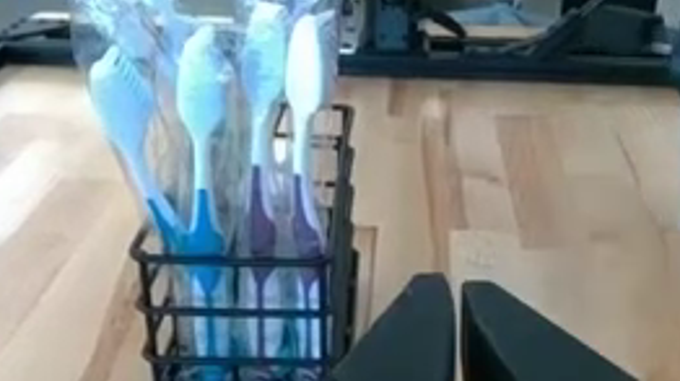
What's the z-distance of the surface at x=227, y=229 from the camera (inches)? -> 11.7
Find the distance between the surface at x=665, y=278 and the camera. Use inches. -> 18.4
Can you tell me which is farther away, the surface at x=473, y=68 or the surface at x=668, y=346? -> surface at x=473, y=68
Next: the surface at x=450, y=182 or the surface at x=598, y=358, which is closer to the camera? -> surface at x=598, y=358
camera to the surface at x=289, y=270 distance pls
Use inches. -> 12.2
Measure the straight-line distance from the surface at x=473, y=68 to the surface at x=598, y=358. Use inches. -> 26.6
